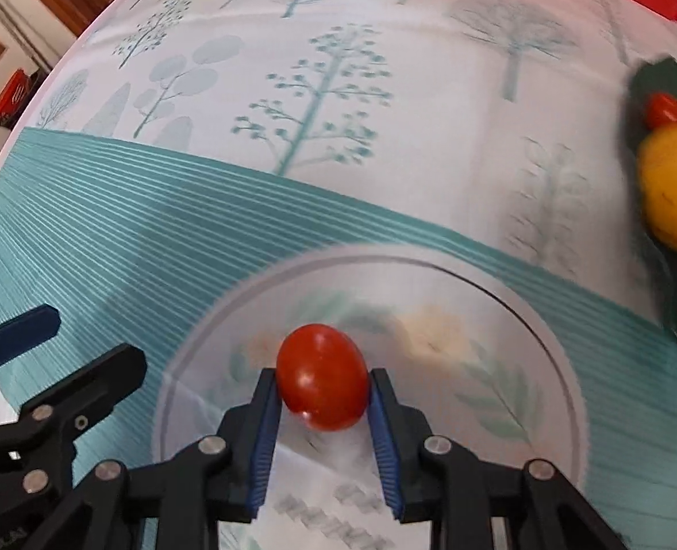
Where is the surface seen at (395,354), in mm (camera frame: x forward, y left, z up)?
(138, -23, -32)

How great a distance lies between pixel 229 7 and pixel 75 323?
282 millimetres

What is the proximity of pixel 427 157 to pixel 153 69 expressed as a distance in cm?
23.7

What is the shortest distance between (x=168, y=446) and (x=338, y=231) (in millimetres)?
134

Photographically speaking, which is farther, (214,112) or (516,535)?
(214,112)

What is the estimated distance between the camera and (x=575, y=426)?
114 mm

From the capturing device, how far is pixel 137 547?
0.049 meters

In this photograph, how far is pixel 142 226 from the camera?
0.181 m

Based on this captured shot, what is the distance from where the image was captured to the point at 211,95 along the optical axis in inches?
7.82

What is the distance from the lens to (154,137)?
0.654 feet

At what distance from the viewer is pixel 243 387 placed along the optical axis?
14.6 centimetres

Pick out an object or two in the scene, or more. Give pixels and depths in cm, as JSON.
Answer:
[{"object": "round white floral plate", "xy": [540, 368], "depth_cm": 12.4}, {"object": "small red tomato", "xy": [323, 378], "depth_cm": 10.1}]

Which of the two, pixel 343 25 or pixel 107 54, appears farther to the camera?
pixel 107 54

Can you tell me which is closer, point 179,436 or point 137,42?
point 179,436

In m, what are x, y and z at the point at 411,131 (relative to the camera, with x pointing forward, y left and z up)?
(0.163, -0.037, 0.071)

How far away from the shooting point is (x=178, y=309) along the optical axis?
0.162 meters

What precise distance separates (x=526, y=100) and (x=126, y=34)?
1.286ft

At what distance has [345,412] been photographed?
4.04 inches
